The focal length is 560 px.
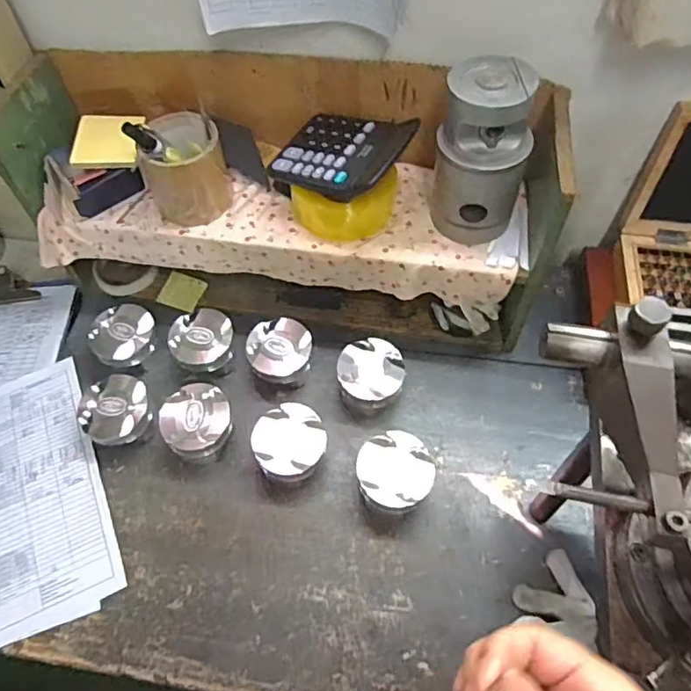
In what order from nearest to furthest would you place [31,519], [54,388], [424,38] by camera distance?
[424,38] → [31,519] → [54,388]

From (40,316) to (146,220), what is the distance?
0.253m

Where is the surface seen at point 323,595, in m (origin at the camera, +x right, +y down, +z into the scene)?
(-0.023, 0.254, 0.593)

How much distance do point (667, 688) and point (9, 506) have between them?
632mm

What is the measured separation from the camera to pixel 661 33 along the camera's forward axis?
0.481m

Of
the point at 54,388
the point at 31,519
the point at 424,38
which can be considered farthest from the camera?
the point at 54,388

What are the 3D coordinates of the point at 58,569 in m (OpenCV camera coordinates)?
(-0.304, 0.235, 0.602)

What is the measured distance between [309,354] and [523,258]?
0.275 metres

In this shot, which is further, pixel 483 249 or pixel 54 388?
pixel 54 388

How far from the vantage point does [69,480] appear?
0.644 meters

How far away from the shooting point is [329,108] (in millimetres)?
644

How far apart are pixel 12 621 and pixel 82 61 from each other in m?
0.621

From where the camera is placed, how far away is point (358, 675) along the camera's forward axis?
1.827ft

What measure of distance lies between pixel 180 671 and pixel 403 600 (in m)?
0.228

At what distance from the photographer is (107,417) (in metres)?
0.641

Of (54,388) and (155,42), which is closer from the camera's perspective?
(155,42)

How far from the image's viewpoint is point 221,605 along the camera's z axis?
1.938 feet

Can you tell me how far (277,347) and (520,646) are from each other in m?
0.475

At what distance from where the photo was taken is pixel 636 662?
362 millimetres

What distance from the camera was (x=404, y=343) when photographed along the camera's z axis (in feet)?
2.402

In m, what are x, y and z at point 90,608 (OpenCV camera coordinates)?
(-0.262, 0.269, 0.589)

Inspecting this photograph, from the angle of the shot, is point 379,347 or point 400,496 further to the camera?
point 379,347

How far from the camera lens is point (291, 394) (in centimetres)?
70.8
